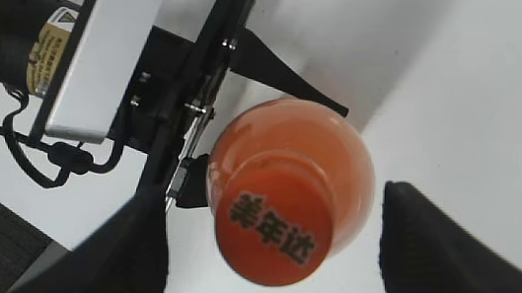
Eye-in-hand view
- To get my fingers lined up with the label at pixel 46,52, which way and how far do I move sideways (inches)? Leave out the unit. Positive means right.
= -4.3
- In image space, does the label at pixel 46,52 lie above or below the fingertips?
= above
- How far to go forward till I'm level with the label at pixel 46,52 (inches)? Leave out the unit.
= 5.3
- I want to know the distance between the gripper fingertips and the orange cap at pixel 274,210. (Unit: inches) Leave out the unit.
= 0.5
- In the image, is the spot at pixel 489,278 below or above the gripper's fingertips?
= below
